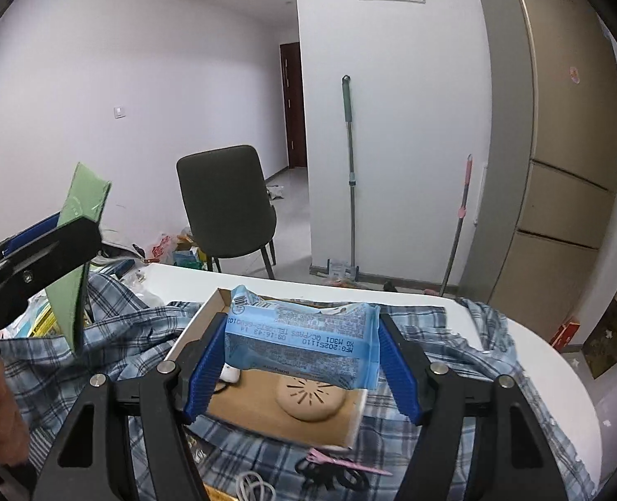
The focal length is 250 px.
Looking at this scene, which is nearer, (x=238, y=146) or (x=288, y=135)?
(x=238, y=146)

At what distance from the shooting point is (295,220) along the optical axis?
2518mm

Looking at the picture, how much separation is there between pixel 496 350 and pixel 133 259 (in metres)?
0.75

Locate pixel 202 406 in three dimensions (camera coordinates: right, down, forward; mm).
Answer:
(-36, 55, 70)

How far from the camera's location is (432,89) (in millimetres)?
910

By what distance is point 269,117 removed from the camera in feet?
10.86

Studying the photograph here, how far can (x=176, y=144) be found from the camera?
1842 millimetres

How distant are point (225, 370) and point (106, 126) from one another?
5.950ft

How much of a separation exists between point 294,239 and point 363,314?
2099mm

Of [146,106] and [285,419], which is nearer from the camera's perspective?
[285,419]

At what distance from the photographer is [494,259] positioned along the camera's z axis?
34.06 inches

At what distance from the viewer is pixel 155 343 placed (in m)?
0.31

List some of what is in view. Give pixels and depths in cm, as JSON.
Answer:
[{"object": "blue-and-white plaid cloth", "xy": [445, 347], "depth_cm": 29.2}, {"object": "light-blue packet", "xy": [301, 342], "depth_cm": 10.1}]

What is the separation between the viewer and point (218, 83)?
213.7 centimetres

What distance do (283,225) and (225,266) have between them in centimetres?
75.1

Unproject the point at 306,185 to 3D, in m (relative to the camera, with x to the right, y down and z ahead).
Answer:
(-0.023, -0.906, 3.428)

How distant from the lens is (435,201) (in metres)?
1.19
